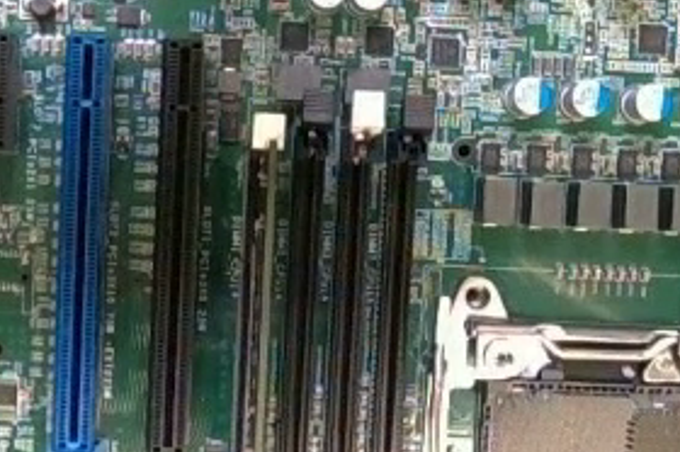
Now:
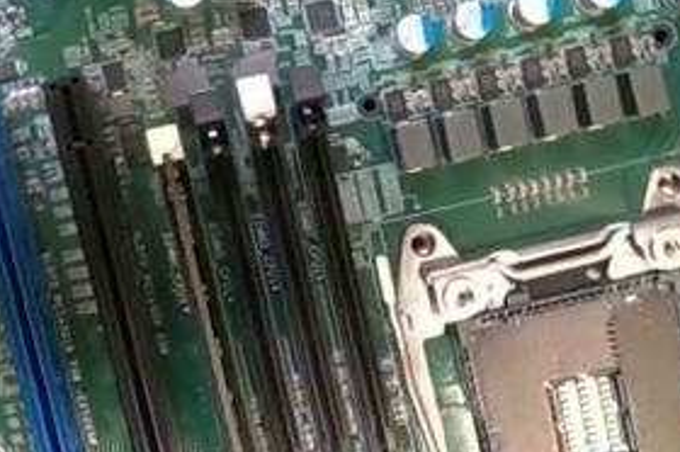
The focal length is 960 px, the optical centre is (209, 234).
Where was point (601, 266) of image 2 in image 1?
[639, 366]
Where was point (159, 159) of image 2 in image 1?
[261, 143]
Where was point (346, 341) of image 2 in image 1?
[378, 368]
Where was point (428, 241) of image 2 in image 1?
[482, 296]
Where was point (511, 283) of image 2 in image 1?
[549, 357]
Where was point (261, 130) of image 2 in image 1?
[359, 144]
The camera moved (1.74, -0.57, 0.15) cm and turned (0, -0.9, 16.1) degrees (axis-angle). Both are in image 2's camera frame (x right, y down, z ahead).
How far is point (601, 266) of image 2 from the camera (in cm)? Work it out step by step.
Match in image 1: (639, 366)
Lens distortion: small
With the camera's turn undone = (639, 366) rotated by (0, 0.9, -16.1) degrees = (677, 240)
Shift in x = 677 - 601 = 76 px
Pixels from centre = 677 - 209 = 468 px
Depth = (focal length · move right - pixels from centre · move ahead) / shift = (960 · 1.74 - 468 · 0.15) / 76 = (1670.4 - 70.2) / 76 = 1600.2 / 76 = 21.1 cm
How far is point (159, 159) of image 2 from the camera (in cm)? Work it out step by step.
Match in image 1: (261, 143)
Lens distortion: small
With the camera's turn undone = (261, 143) rotated by (0, 0.9, -16.1) degrees = (249, 130)
Shift in x = 249 - 159 = 90 px
Pixels from centre = 249 - 209 = 40 px
Depth = (focal length · move right - pixels from centre · move ahead) / shift = (960 · 1.74 - 40 · 0.15) / 90 = (1670.4 - 6) / 90 = 1664.4 / 90 = 18.5 cm
